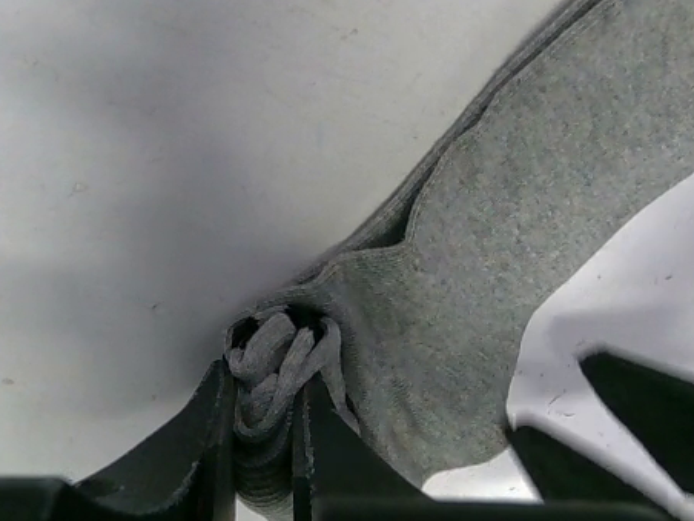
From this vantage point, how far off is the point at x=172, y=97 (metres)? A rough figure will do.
0.11 metres.
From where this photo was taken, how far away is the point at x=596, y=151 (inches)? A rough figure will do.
7 inches.
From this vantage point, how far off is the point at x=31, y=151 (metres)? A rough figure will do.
0.11 metres.
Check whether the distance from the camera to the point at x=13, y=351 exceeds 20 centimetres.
No.
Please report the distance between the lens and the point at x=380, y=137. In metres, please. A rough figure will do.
0.14 metres.
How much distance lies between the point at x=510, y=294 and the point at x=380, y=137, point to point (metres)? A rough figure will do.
0.07 metres.
